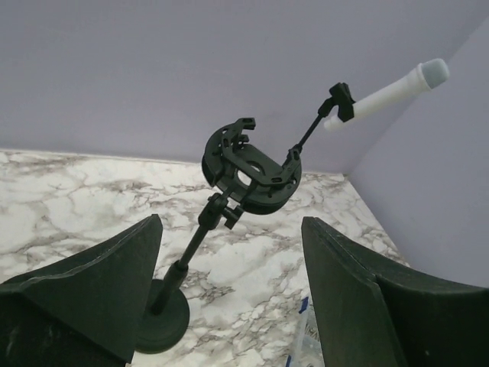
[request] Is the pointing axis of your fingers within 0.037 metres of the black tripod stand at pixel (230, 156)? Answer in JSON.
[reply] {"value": false}
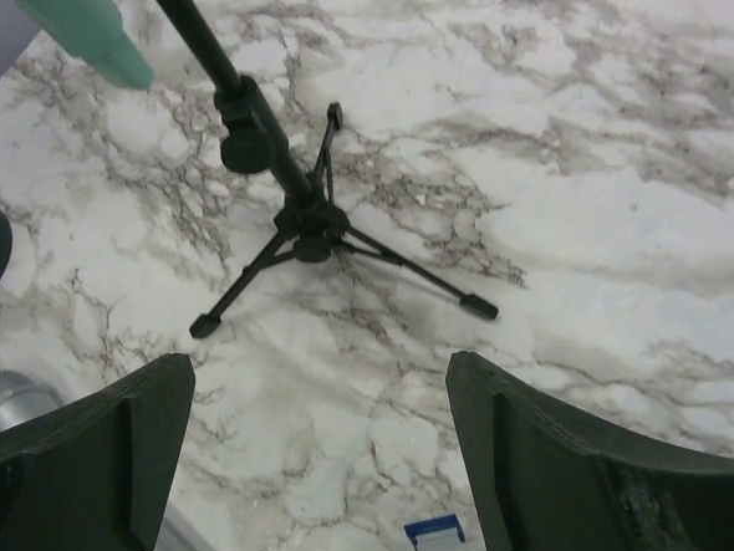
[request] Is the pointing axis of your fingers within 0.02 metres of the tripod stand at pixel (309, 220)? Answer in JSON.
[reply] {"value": false}
